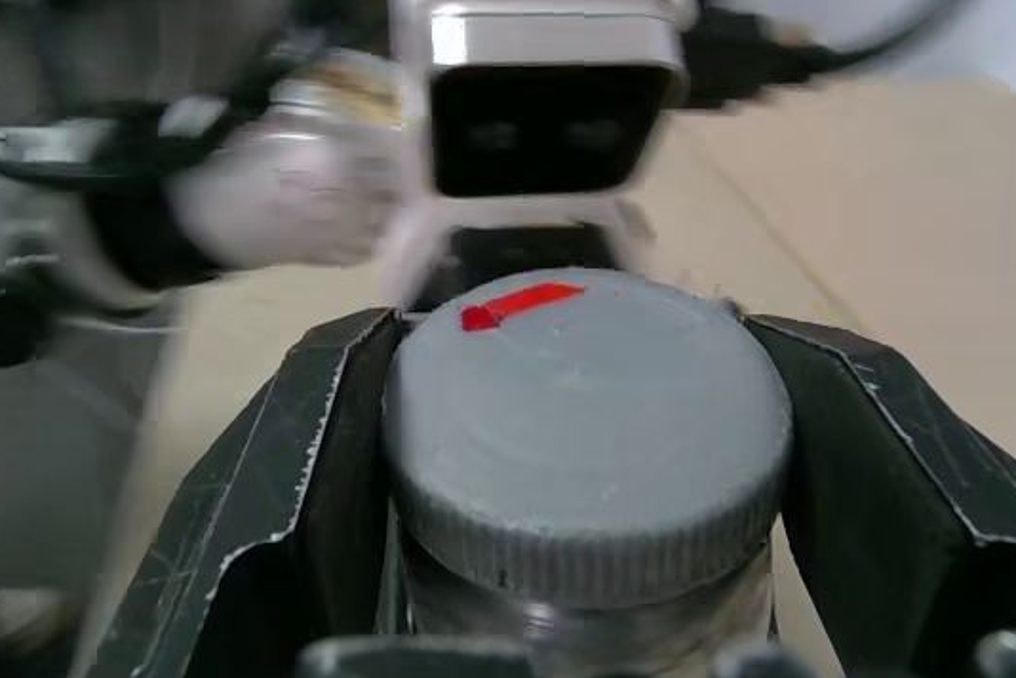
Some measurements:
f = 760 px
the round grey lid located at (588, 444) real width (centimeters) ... 4
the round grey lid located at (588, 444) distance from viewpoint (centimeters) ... 8
